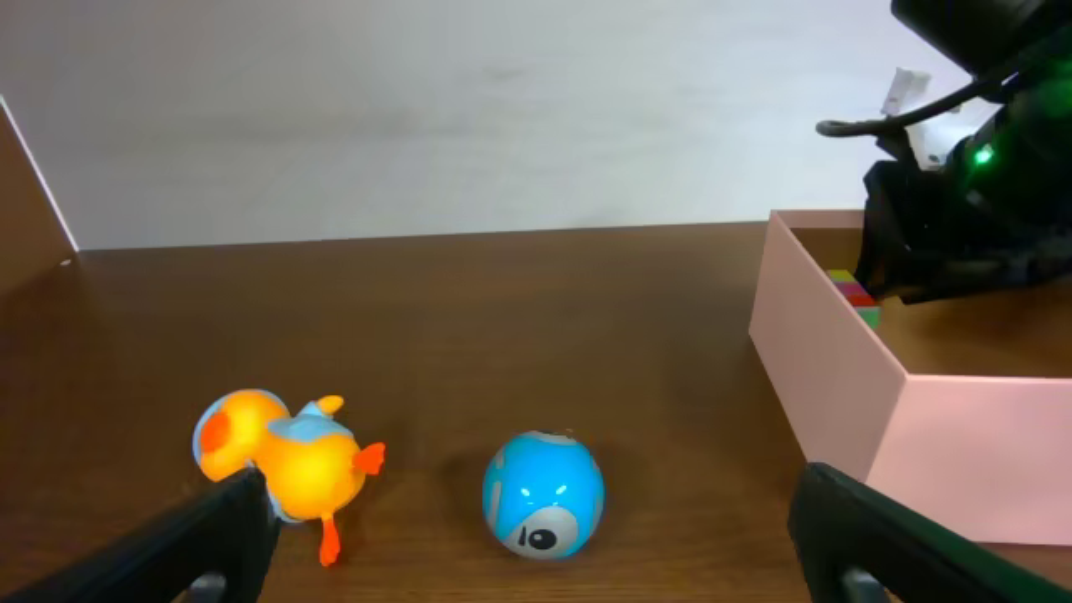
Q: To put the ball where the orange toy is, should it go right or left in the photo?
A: left
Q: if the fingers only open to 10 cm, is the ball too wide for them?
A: no
